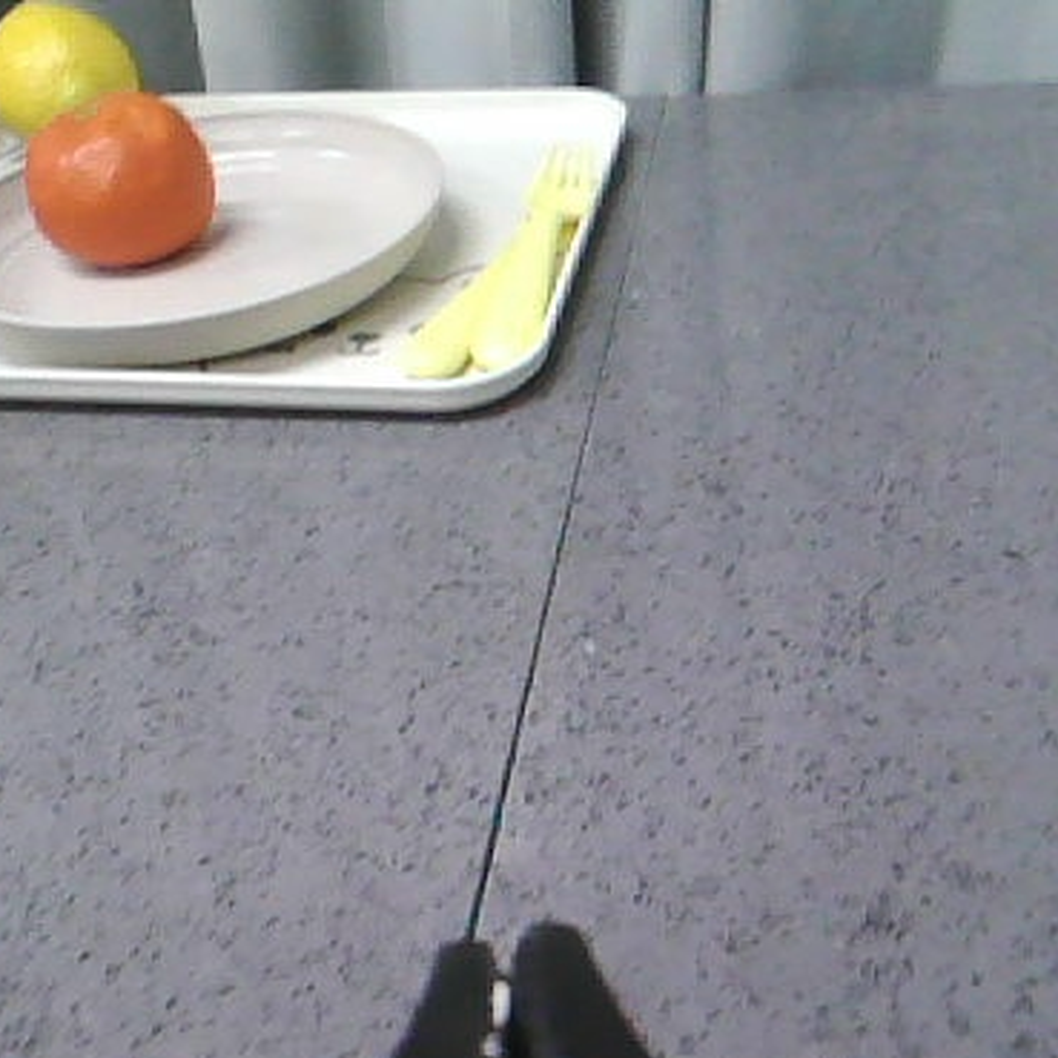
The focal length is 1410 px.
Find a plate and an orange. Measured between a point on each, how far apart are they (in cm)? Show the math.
Plate: pixel (328, 199), depth ~ 60.5 cm
Orange: pixel (118, 170), depth ~ 52.5 cm
Gap across the image ~ 6.9 cm
Depth gap = 60.5 - 52.5 = 8.0 cm
Total distance = sqrt(gap across the image**2 + depth gap**2) = sqrt(6.9**2 + 8.0**2) = 10.6 cm
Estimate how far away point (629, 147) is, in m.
0.642
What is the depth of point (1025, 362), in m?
0.462
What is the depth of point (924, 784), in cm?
32.1
